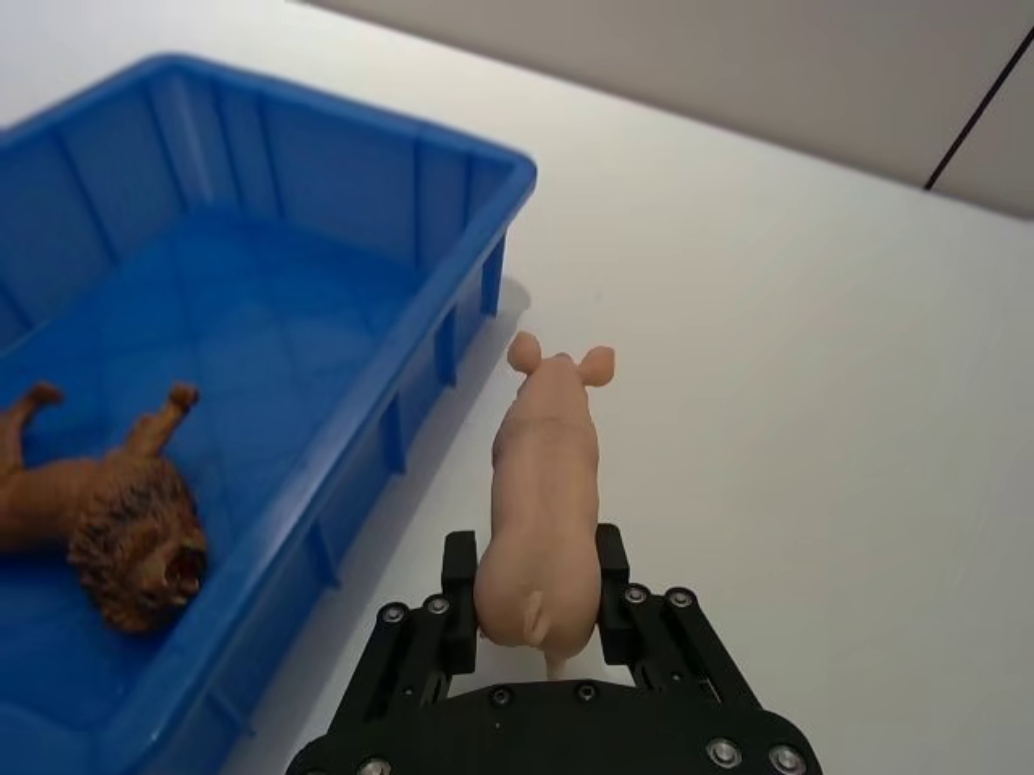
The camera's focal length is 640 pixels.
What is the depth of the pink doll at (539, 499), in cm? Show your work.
True size ≈ 2.8 cm
Edges: (491, 494), (598, 507)
Size in pixels = √((598 - 491)² + (507 - 494)²) = 108 px
Depth = focal length × true size / size in pixels = 640 × 2.8 / 108 = 16.6 cm
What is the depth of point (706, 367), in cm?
30.0
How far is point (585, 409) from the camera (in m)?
0.179
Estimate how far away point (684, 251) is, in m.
0.356
